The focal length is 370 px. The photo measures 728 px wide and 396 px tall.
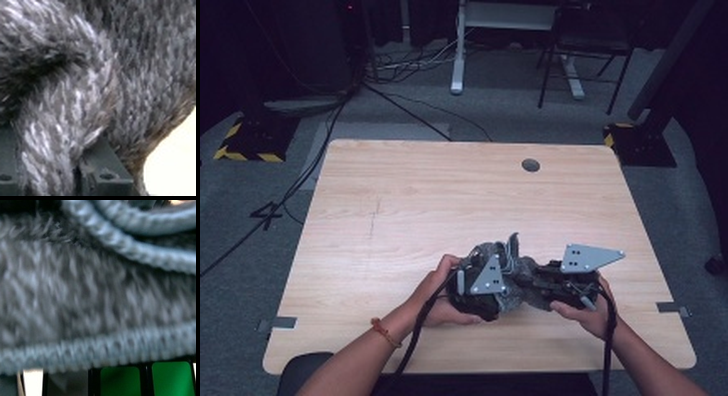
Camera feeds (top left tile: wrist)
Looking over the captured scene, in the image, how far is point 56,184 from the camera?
0.252ft

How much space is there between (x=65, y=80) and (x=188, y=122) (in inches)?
9.90

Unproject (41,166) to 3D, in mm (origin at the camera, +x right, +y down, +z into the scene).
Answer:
(-12, 15, 77)

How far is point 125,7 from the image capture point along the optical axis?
0.292 feet

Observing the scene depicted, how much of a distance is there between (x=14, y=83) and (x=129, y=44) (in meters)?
0.029

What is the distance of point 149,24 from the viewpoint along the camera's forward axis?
9.2 centimetres

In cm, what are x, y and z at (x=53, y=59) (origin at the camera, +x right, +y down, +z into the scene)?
(-1.0, -0.8, 8.0)

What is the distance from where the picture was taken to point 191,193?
262mm

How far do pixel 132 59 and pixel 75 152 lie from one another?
27mm

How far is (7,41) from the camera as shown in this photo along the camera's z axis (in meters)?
0.073

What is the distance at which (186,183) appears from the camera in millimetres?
269

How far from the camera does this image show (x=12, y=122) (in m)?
0.087

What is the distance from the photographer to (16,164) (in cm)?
7.4

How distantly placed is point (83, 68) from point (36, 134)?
0.70 inches

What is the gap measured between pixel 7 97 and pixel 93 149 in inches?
0.90

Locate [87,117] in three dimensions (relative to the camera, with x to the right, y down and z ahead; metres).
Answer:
(-0.003, 0.004, 0.082)

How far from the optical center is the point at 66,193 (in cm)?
7.8
